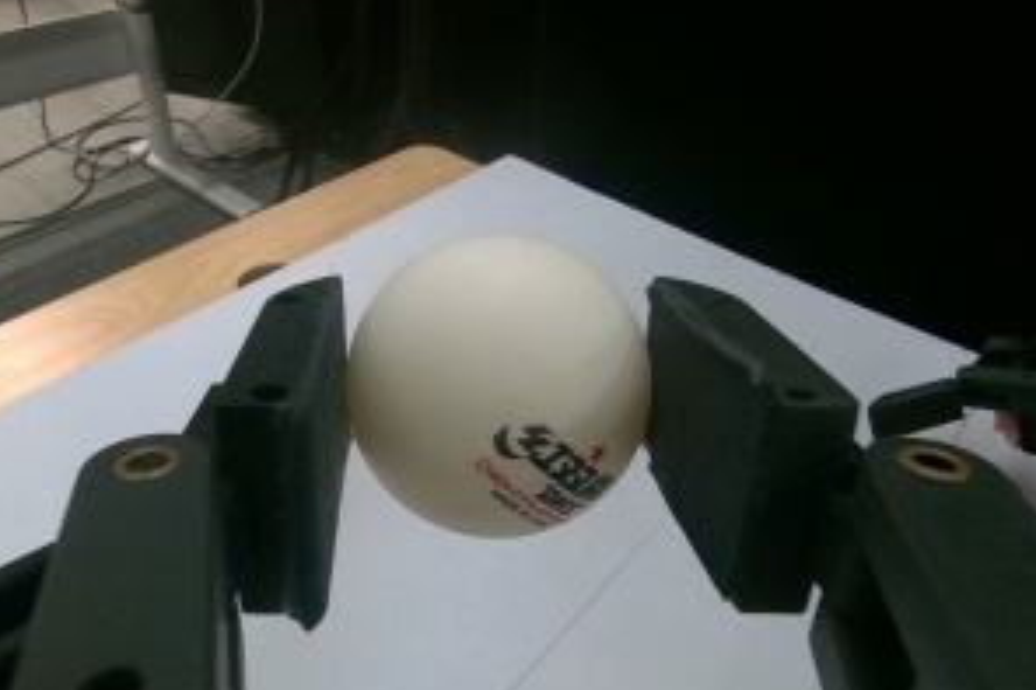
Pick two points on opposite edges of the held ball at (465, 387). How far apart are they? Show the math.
True span ~ 4.3 cm
Opposite edges: (351, 387), (649, 387)
Span in the image = 649 - 351 = 298 px
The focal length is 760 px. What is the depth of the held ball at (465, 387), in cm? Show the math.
Distance = focal length * true span / span in the image = 760 * 4.3 / 298 = 11.0 cm
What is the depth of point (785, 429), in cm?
8.1
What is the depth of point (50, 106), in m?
2.328
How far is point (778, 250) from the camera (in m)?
1.237
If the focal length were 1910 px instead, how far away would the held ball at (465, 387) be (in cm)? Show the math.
Distance = focal length * true span / span in the image = 1910 * 4.3 / 298 = 27.6 cm
